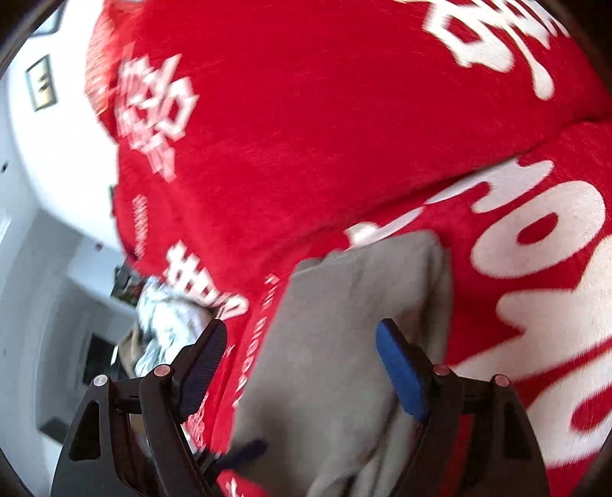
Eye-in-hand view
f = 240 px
**Question:** camera to point [282, 338] distance pls
A) 111.4 centimetres
B) 51.9 centimetres
C) 24.1 centimetres
D) 11.2 centimetres
**Answer:** C

**Question:** What is the depth value of point [112, 270]?
A) 329.0 centimetres
B) 117.4 centimetres
C) 165.6 centimetres
D) 233.4 centimetres
**Answer:** D

**Question:** distance from camera to point [230, 192]?
A) 31.2 centimetres
B) 63.6 centimetres
**Answer:** A

**Question:** For point [153, 306] and point [340, 80], how much farther from the camera is the first?
A) 25.9 centimetres
B) 68.4 centimetres
C) 42.1 centimetres
**Answer:** B

**Question:** How far back from the lens is point [357, 94]?
A) 15.8 centimetres
B) 27.9 centimetres
C) 49.2 centimetres
**Answer:** A

**Question:** I'd like the distance from the camera to point [187, 259].
A) 17.1 centimetres
B) 32.8 centimetres
C) 62.7 centimetres
D) 119.9 centimetres
**Answer:** C

**Question:** Please compute the straight-line distance between point [282, 338] and point [112, 270].
A) 490.4 centimetres
B) 319.0 centimetres
**Answer:** B

